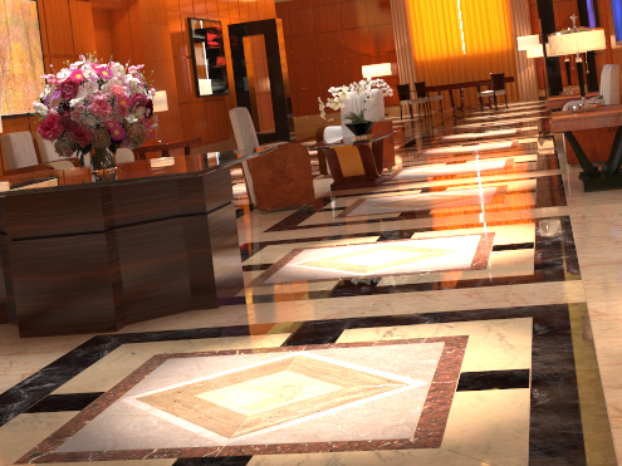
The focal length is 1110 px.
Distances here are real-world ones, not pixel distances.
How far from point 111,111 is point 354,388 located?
8.05ft

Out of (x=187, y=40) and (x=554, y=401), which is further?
(x=187, y=40)

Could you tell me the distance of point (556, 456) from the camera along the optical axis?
3123mm

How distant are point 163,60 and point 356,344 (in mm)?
13718

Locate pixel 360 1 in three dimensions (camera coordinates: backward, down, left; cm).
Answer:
(-3242, -680, -146)

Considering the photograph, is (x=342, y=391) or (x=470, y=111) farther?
(x=470, y=111)

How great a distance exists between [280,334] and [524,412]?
1.67m

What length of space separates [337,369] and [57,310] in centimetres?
183

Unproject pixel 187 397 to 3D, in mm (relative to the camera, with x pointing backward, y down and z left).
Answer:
(-4133, 593, 449)

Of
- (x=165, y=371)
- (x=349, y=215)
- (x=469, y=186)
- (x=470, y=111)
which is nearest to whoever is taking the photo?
(x=165, y=371)

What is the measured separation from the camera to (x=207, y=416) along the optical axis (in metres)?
3.87

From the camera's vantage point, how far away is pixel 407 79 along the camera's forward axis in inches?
1272

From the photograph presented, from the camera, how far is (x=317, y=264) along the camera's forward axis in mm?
6813

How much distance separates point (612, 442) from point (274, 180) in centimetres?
687

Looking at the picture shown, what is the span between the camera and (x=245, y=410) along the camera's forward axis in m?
3.89

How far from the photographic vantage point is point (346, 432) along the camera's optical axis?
3.53m

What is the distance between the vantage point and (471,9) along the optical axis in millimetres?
31775

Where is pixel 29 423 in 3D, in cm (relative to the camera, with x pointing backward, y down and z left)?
(-402, 67, 100)

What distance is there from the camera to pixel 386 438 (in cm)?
342

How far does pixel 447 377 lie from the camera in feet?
13.2

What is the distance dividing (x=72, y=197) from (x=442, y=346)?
6.63 feet

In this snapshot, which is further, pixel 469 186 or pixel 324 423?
pixel 469 186

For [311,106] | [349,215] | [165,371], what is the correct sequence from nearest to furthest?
[165,371], [349,215], [311,106]
